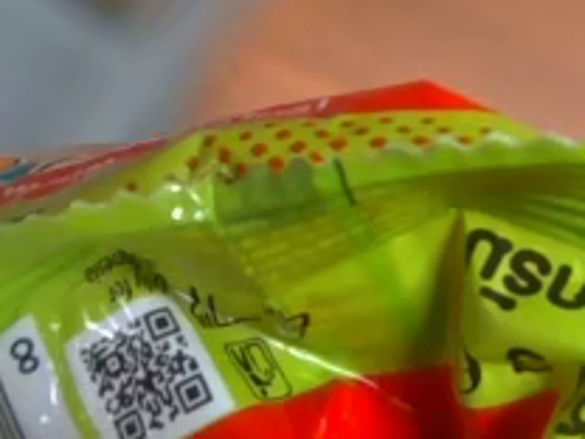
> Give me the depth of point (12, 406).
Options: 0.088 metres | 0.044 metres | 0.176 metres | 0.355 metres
0.088 metres
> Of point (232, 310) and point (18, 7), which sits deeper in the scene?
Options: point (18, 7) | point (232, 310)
point (18, 7)
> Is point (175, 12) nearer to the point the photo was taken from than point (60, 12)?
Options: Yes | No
Yes
